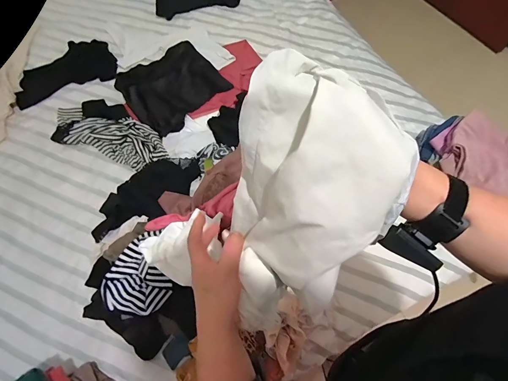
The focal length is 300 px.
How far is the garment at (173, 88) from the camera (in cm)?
106.5
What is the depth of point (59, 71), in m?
1.126
